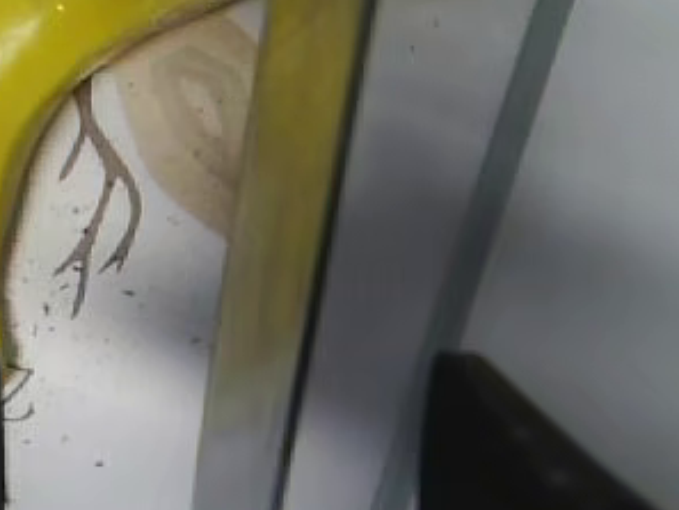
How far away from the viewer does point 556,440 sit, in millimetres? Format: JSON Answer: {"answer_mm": 104}
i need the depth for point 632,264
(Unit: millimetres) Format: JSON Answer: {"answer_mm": 275}
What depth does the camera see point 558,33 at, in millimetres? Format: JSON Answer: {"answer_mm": 265}
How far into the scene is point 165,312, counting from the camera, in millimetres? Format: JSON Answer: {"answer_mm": 266}
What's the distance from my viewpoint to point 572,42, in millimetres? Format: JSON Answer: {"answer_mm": 268}
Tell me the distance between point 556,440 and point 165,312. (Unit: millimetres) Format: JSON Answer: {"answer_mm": 172}
